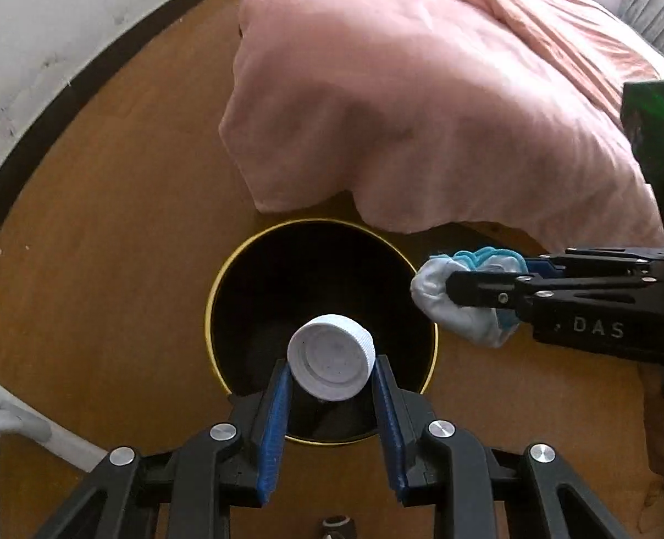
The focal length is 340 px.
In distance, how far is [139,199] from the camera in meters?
0.593

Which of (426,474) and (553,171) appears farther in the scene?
(553,171)

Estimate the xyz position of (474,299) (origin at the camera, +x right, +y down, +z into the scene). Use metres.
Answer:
(0.072, 0.015, 0.160)

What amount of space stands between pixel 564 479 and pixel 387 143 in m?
0.310

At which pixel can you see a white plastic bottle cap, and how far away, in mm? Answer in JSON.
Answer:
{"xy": [331, 356], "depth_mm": 120}

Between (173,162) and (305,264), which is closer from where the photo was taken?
(305,264)

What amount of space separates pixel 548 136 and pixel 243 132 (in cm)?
32.6

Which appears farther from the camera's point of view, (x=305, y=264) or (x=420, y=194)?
(x=305, y=264)

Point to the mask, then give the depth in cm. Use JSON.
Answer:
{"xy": [437, 296], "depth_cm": 17.6}

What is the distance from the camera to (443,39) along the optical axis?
0.902ft

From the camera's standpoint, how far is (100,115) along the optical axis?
65.3 cm

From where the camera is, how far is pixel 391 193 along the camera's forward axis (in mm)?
364

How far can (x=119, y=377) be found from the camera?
1.522 feet

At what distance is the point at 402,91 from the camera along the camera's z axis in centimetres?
26.3

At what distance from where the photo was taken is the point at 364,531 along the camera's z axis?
17.93 inches

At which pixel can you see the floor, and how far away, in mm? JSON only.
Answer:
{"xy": [107, 203], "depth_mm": 574}

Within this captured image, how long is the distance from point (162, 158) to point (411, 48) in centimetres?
58.6

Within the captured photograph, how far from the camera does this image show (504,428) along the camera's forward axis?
1.903 ft

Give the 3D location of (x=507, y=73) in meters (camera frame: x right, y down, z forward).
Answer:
(0.190, -0.215, 0.285)

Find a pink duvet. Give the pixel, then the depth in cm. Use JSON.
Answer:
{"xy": [437, 93], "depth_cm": 26.1}

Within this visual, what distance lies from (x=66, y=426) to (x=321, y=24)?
68.7cm
